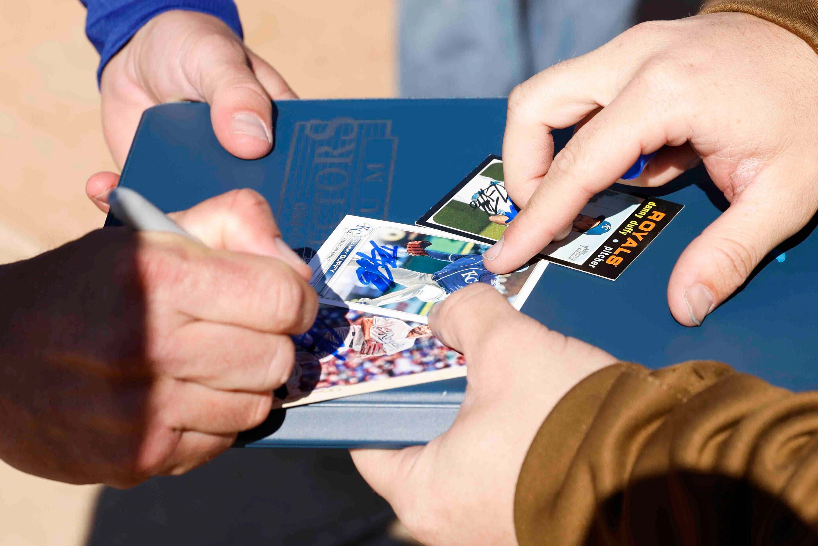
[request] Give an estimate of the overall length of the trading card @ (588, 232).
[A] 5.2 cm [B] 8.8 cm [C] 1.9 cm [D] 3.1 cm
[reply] B
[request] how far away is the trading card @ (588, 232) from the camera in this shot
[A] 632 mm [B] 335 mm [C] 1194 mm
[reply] B
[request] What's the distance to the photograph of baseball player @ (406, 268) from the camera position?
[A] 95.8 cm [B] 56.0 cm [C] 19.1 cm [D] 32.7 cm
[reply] D
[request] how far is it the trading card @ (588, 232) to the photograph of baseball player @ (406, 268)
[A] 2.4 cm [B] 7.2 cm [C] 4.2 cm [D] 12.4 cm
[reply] B
